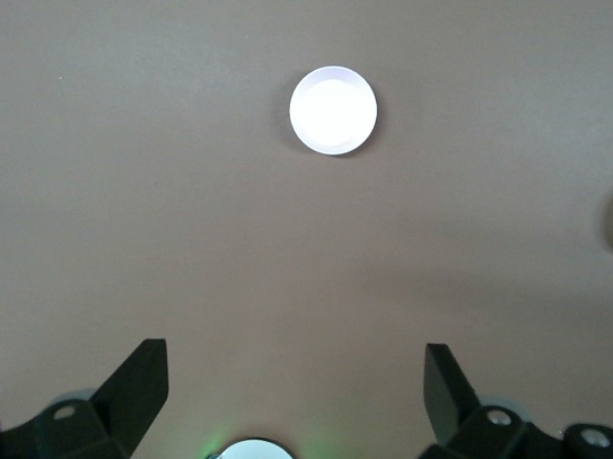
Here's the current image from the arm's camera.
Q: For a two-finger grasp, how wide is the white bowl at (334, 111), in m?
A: 0.122m
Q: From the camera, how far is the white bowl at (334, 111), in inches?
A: 25.3in
